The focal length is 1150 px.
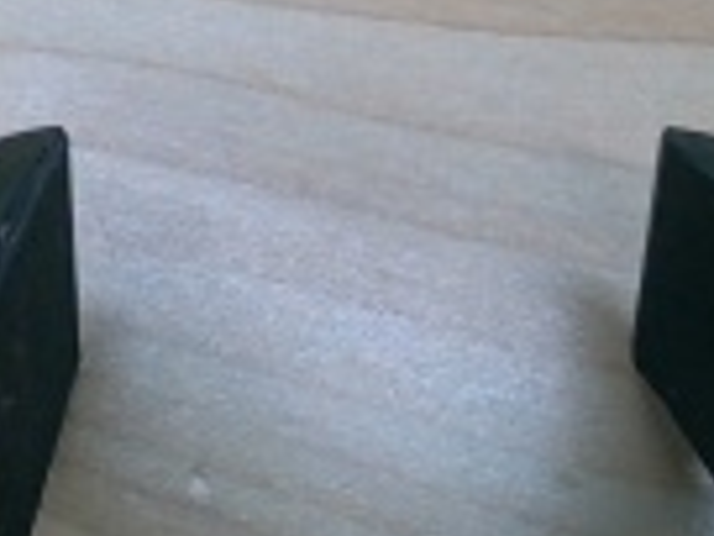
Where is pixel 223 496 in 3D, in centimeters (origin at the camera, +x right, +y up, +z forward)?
(-1.2, -2.0, 10.4)

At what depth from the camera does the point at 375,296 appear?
113mm

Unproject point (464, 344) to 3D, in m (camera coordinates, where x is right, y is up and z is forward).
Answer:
(0.010, -0.007, 0.112)

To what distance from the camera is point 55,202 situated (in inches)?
3.41

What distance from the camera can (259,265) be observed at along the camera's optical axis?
11.4 centimetres

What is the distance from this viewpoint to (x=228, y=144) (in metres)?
0.12

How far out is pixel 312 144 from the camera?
120 millimetres

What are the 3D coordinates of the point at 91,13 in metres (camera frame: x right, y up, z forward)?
(-0.030, 0.029, 0.124)

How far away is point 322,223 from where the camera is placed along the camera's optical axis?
0.381ft

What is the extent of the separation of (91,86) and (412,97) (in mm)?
35

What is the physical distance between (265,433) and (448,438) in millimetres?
17

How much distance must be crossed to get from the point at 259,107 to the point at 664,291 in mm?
46

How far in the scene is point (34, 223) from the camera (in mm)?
81

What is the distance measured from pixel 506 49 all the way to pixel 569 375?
37 mm

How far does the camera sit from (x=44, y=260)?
3.27 inches

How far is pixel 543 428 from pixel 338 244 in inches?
1.04

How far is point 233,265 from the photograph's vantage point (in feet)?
0.37

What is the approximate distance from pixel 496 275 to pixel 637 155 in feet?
0.07
